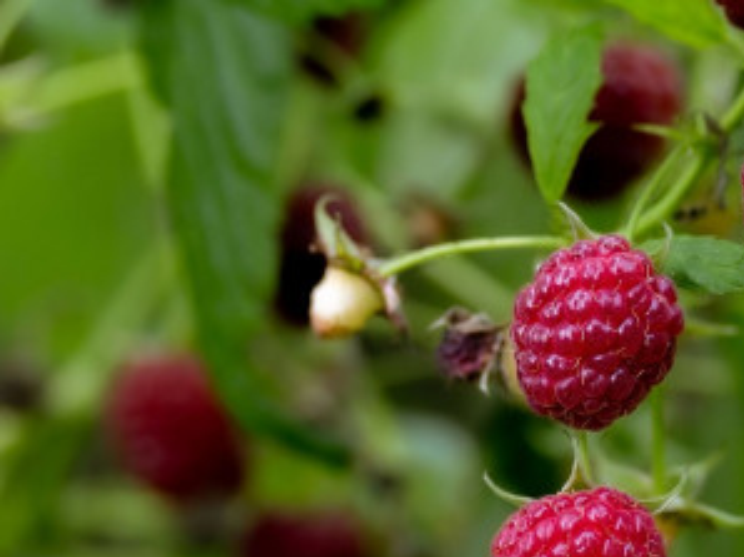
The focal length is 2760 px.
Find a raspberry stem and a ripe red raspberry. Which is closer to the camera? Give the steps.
Raspberry stem: at (725, 126), depth: about 29.8 cm
Ripe red raspberry: at (595, 333), depth: about 26.5 cm
Compare the depths: 26.5 < 29.8
Closer to the camera: ripe red raspberry
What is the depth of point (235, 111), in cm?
36.4
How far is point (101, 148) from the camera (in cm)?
55.5
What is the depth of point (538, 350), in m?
0.268
